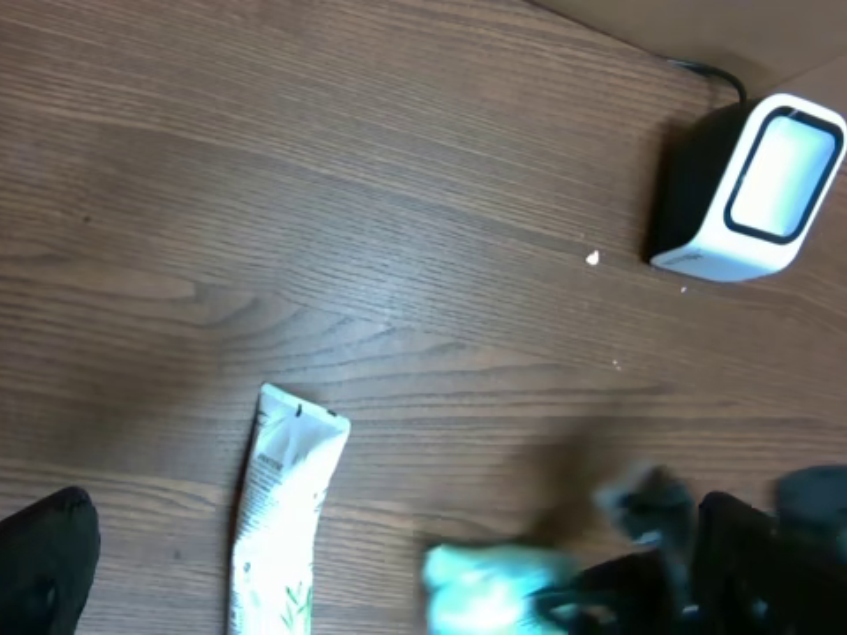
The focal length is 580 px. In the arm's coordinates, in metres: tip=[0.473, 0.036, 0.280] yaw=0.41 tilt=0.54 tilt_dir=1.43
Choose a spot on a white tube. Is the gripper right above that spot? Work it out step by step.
White tube: pixel (300, 431)
Where the gripper would land: (251, 372)
Offset right in the picture: about 0.025 m
Offset up in the picture: about -0.032 m
Picture right, in the arm's axes = (cos(yaw), sin(yaw)) = (cos(0.41), sin(0.41)) = (0.917, 0.399)
Picture up, in the arm's axes = (-sin(yaw), cos(yaw)) = (-0.399, 0.917)
Move = offset right * picture right + offset up * picture up = 0.025 * (0.917, 0.399) + (-0.032) * (-0.399, 0.917) = (0.036, -0.019) m
Target = tip + move = (0.473, 0.036) + (0.036, -0.019) = (0.509, 0.017) m
Distance to move = sqrt(0.036^2 + (-0.019)^2) = 0.041 m
Lined up (within 0.02 m)? 0.041 >= 0.02, so no
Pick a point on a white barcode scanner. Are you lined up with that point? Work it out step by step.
White barcode scanner: pixel (759, 157)
Where the gripper would land: (251, 372)
Offset right in the picture: about 0.325 m
Offset up in the picture: about 0.145 m
Picture right, in the arm's axes = (cos(yaw), sin(yaw)) = (cos(0.41), sin(0.41)) = (0.917, 0.399)
Picture up, in the arm's axes = (-sin(yaw), cos(yaw)) = (-0.399, 0.917)
Move = offset right * picture right + offset up * picture up = 0.325 * (0.917, 0.399) + 0.145 * (-0.399, 0.917) = (0.240, 0.263) m
Target = tip + move = (0.473, 0.036) + (0.240, 0.263) = (0.713, 0.299) m
Distance to move = sqrt(0.240^2 + 0.263^2) = 0.356 m
Lined up (within 0.02 m)? 0.356 >= 0.02, so no
